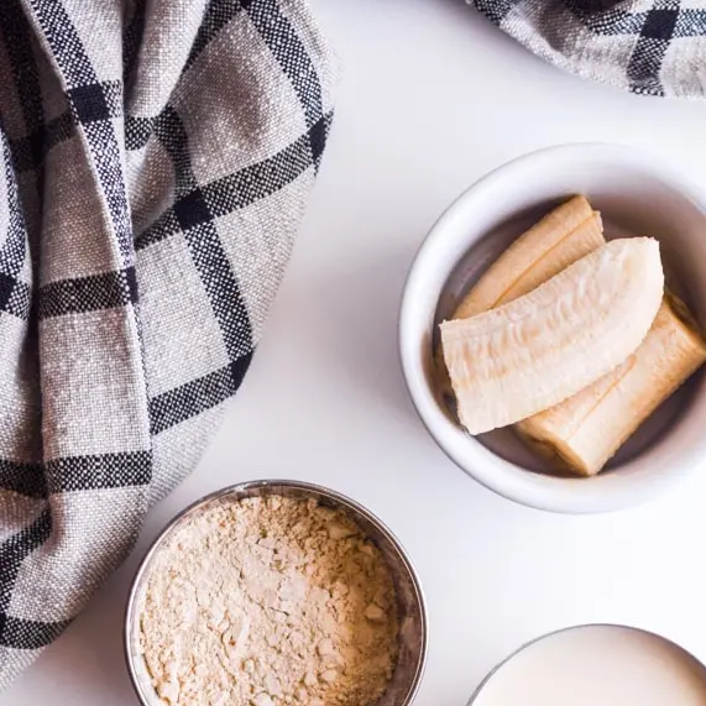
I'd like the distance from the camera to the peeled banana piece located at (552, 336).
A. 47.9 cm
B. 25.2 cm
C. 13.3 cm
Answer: A
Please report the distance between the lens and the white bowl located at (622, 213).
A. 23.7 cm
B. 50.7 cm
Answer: B
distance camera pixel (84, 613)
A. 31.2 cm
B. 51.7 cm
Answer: B
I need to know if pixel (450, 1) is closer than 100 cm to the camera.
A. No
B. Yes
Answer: B
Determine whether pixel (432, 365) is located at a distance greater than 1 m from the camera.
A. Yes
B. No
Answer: B
